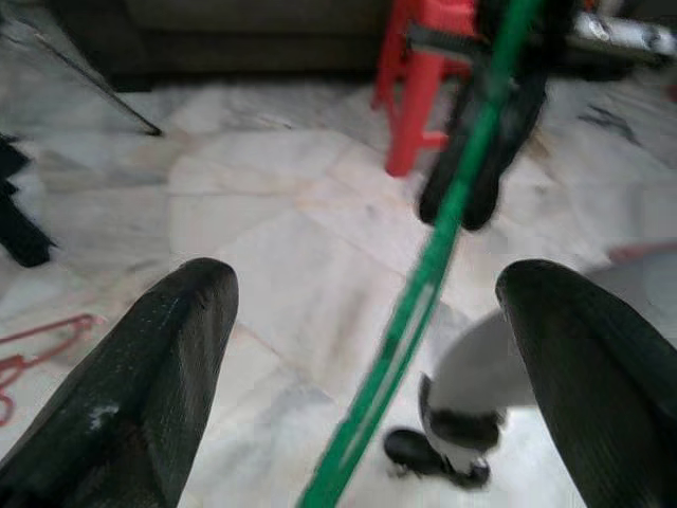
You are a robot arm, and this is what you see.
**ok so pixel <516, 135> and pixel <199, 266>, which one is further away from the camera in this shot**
Pixel <516, 135>

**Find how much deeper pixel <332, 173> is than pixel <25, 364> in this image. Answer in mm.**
About 288 mm

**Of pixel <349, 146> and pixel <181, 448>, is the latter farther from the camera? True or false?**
False

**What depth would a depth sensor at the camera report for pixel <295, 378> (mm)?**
About 868 mm

